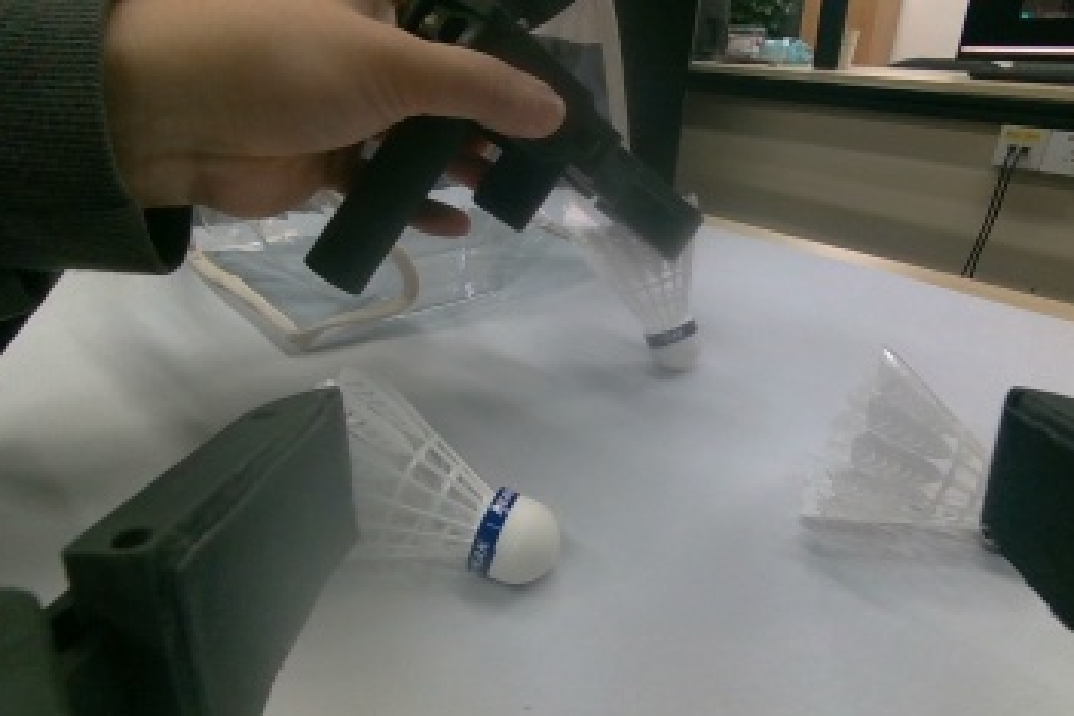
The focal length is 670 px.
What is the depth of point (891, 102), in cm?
136.3
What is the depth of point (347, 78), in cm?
19.0
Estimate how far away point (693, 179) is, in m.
1.763
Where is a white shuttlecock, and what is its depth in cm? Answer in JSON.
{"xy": [432, 512], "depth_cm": 19.0}
